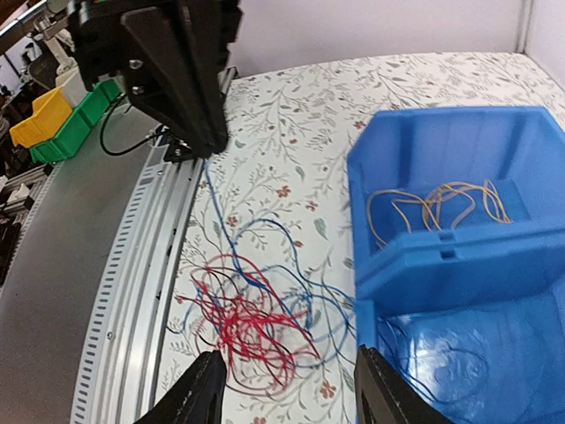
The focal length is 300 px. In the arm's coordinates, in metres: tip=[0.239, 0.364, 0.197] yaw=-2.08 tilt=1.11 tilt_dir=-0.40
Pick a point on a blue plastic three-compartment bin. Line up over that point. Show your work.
Blue plastic three-compartment bin: at (460, 305)
Spot straight below the gripper: (331, 390)
Offset right in the image ≈ 0.131 m
Offset up in the image ≈ 0.059 m
Image right, in the arm's axes = (cos(yaw), sin(yaw)) = (cos(-2.08), sin(-2.08)) = (-0.487, -0.873)
Image up, in the arm's axes = (-sin(yaw), cos(yaw)) = (0.873, -0.487)
Move = offset right × image right + offset up × image up = 0.131 × (-0.487, -0.873) + 0.059 × (0.873, -0.487) = (-0.012, -0.143) m
Target = tip + move = (0.239, 0.364) + (-0.012, -0.143) = (0.227, 0.221) m
Length of the move = √((-0.012)² + (-0.143)²) = 0.144 m
Already lined up (within 0.02 m)? 0.144 ≥ 0.02, so no
